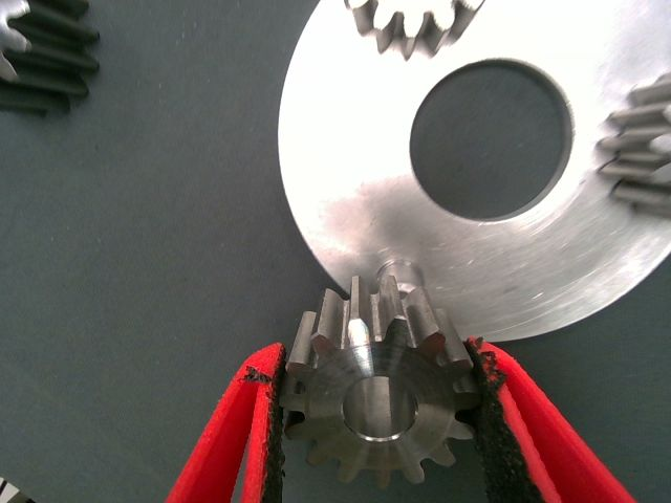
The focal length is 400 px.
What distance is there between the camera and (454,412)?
0.270 feet

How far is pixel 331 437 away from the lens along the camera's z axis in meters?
0.085

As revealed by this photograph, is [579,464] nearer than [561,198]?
Yes

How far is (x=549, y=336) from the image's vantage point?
0.152m

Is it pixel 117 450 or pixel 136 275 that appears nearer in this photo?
pixel 136 275

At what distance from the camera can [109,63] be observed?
141 mm

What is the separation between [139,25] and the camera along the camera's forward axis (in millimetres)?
137

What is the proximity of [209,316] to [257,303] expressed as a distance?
21mm

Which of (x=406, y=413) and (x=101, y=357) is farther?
(x=101, y=357)

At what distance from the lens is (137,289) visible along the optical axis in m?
0.161

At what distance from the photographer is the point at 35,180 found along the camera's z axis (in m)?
0.155

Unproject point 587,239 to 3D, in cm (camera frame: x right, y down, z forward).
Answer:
(8.1, -0.2, 13.1)

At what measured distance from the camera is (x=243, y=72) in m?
0.136

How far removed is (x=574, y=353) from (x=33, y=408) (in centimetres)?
23.6

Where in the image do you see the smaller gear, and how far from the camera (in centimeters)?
(377, 403), 8.8 centimeters

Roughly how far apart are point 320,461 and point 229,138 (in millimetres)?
107

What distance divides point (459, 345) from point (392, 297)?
0.018m

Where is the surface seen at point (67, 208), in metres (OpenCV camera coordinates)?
(-0.107, -0.015, 0.156)
